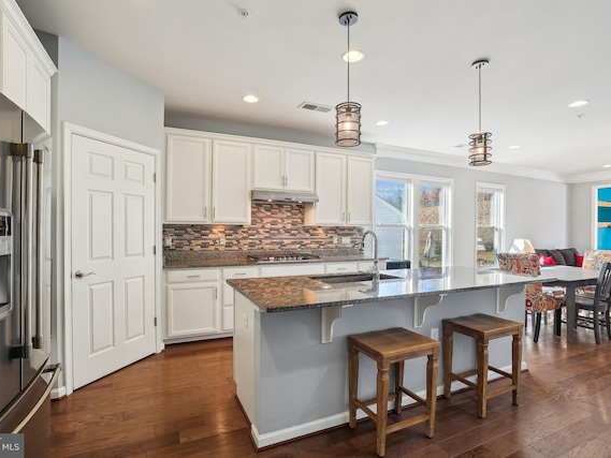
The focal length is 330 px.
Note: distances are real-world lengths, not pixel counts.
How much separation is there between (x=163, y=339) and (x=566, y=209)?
30.6 ft

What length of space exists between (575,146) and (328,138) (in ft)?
13.3

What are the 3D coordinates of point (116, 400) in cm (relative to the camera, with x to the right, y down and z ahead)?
(-141, 128, 238)

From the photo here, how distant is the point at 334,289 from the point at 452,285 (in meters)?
0.81

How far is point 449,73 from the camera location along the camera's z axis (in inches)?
116

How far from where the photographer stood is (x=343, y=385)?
215cm

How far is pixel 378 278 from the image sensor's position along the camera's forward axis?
2.66 metres

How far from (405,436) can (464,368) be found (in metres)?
0.93

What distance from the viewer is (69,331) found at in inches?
97.0

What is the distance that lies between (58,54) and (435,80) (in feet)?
10.3

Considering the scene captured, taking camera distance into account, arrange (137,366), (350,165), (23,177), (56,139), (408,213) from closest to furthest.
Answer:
(23,177), (56,139), (137,366), (350,165), (408,213)

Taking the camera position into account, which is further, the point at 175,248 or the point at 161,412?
the point at 175,248

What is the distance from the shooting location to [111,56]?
2.64m

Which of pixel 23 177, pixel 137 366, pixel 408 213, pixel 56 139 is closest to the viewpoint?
pixel 23 177

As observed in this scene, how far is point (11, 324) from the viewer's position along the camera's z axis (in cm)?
110

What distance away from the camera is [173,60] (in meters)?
2.72

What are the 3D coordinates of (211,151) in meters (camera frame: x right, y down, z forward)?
(-1.13, -0.92, 3.84)

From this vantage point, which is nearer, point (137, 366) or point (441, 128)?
point (137, 366)

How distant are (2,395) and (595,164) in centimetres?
925

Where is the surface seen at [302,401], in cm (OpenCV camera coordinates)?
(-2, 107, 203)

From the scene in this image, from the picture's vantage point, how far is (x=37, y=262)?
4.04ft

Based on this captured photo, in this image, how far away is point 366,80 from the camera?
309cm
